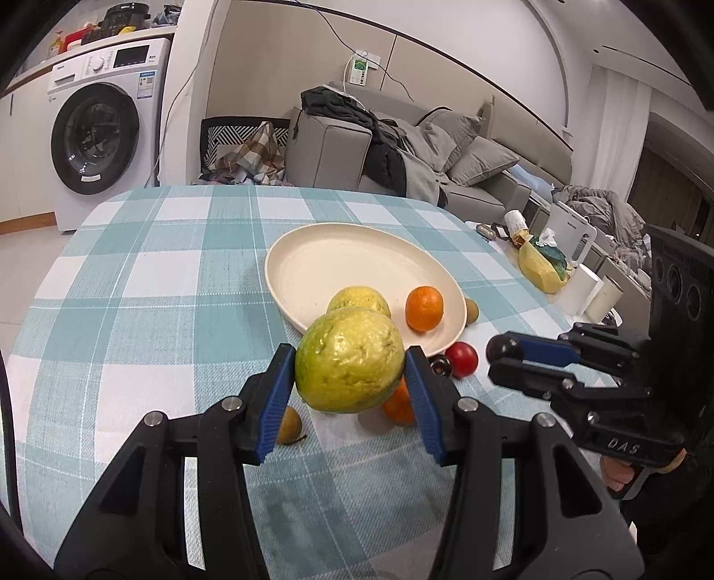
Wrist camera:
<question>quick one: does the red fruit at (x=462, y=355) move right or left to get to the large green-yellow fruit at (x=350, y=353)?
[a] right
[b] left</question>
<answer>b</answer>
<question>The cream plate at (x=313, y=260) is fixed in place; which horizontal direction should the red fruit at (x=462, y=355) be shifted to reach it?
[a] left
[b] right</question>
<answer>a</answer>
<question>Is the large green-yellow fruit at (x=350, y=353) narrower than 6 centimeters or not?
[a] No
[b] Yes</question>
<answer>b</answer>
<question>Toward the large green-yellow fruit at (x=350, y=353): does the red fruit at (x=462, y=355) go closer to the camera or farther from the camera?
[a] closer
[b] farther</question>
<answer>a</answer>
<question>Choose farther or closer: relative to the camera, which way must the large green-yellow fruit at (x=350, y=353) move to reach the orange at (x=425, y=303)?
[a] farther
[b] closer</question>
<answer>a</answer>
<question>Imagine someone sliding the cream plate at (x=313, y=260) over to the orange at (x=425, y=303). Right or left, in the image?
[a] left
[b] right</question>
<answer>b</answer>
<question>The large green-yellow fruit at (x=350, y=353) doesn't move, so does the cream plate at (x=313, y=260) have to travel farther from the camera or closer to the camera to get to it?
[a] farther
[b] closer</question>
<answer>b</answer>
